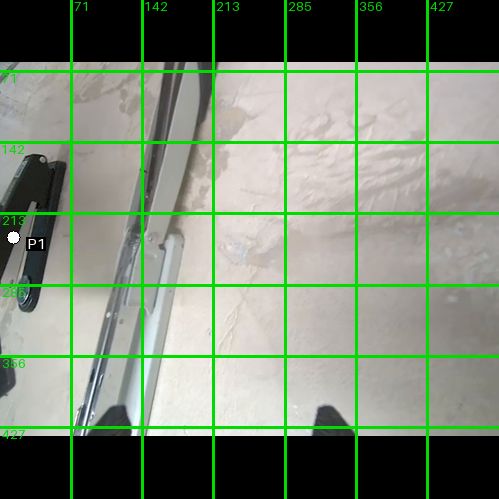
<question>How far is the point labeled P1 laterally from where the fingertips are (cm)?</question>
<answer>left by 20.2</answer>
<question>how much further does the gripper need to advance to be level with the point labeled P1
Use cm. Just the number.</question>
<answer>23.2</answer>
